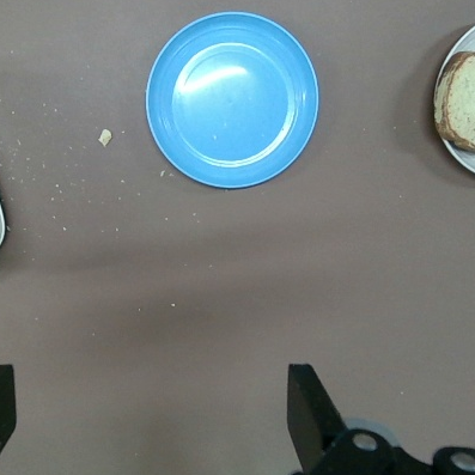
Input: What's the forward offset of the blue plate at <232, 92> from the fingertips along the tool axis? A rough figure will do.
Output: ~39 centimeters
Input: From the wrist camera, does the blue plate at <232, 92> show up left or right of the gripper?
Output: right
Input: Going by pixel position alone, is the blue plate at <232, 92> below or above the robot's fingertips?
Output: above
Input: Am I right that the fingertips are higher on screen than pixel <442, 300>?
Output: no
